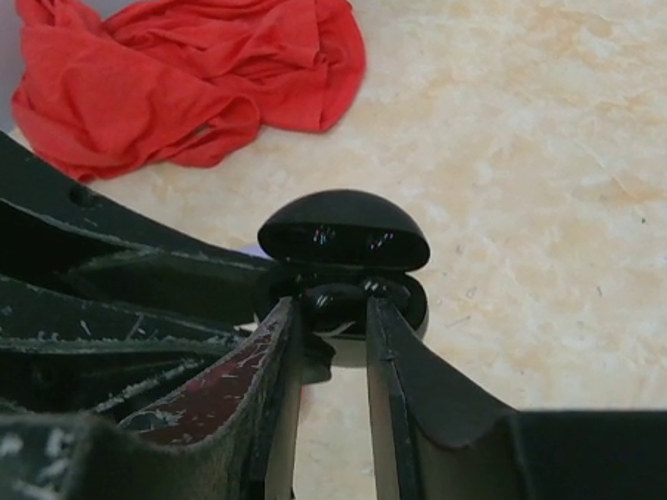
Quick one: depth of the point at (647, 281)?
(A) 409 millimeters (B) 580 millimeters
(A) 409 millimeters
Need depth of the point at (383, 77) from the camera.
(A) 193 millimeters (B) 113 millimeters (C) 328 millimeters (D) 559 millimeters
(D) 559 millimeters
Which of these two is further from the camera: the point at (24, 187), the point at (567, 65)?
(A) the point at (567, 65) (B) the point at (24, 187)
(A) the point at (567, 65)
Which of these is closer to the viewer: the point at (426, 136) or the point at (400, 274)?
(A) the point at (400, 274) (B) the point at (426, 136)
(A) the point at (400, 274)
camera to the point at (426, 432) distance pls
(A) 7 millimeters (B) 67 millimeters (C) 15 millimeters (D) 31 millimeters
(B) 67 millimeters
